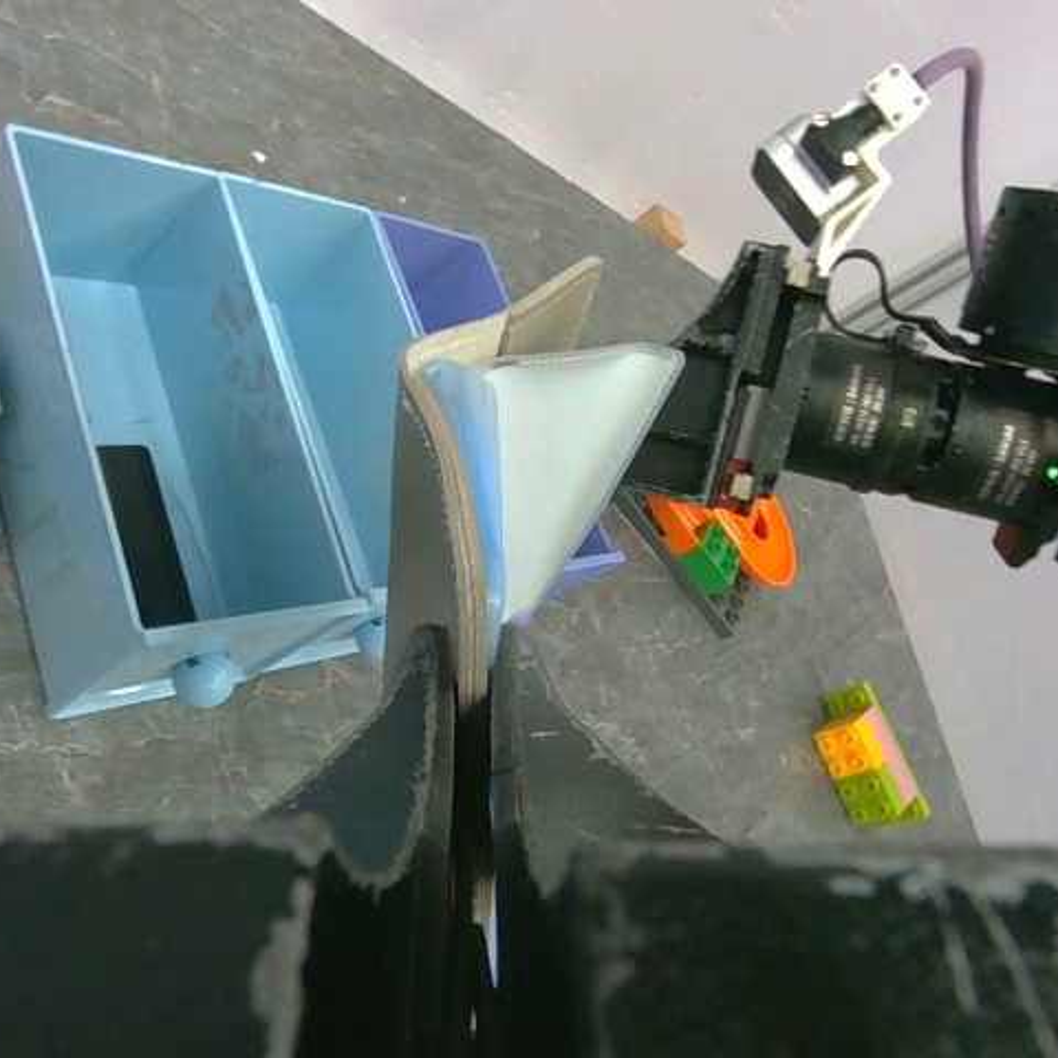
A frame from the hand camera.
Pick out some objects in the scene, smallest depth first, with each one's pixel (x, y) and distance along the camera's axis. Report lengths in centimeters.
black rectangular object: [157, 576], 32.9 cm
purple plastic bin: [448, 278], 45.2 cm
green toy brick: [873, 796], 60.6 cm
yellow green toy brick: [847, 746], 61.3 cm

